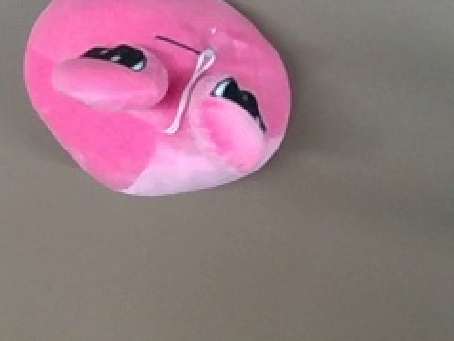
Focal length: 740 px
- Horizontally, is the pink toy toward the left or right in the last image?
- left
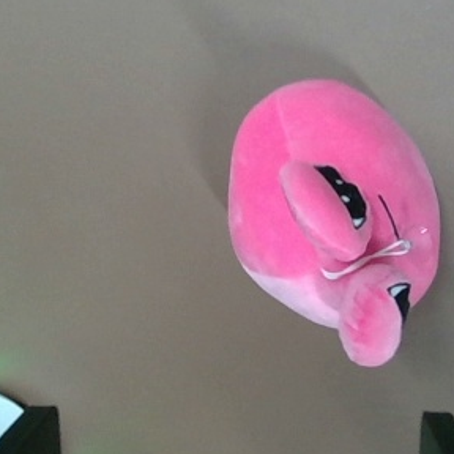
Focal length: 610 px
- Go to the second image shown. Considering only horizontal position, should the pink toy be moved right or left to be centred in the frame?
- left
